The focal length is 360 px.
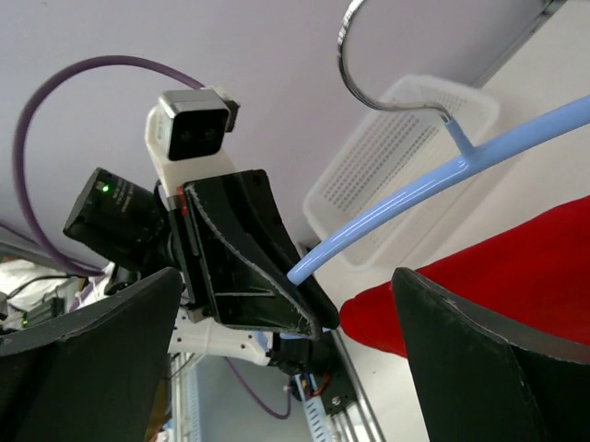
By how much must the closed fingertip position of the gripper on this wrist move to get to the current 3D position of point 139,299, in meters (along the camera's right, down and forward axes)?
(-0.043, 0.003, -0.041)

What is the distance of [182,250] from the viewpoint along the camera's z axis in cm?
24.8

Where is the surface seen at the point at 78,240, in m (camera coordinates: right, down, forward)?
(-0.175, 0.013, 0.289)

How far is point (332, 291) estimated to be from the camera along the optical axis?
755 mm

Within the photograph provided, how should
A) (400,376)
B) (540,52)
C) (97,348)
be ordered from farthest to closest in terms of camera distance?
(540,52) > (400,376) > (97,348)

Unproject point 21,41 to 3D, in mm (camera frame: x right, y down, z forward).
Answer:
(-402, -268, 526)

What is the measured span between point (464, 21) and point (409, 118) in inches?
7.81

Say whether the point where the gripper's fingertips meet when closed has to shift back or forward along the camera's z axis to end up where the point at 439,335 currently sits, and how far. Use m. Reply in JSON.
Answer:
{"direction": "back", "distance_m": 0.045}

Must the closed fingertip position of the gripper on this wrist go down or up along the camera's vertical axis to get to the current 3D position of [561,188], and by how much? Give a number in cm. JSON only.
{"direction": "up", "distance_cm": 7.1}

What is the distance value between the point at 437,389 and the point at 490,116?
52.1 centimetres

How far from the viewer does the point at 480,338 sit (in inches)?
3.22

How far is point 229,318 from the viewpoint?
9.71 inches

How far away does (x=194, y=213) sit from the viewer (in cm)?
23.6

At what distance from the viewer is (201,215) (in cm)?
23.1

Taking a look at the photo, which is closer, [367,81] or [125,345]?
[125,345]

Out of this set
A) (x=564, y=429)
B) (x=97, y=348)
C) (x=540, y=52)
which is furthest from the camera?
(x=540, y=52)

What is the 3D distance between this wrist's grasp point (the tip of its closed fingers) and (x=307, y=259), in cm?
5.6

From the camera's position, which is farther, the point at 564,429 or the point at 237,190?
the point at 237,190

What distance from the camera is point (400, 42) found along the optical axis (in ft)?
2.213

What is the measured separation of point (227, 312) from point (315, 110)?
55.3cm

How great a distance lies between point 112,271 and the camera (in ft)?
1.292

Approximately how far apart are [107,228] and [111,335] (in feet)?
0.710

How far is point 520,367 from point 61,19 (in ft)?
2.227

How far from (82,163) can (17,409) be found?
0.704 m

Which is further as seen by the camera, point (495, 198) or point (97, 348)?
point (495, 198)

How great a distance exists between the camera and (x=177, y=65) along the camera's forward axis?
599mm

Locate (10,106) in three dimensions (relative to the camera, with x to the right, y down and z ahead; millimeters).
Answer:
(-456, -189, 573)
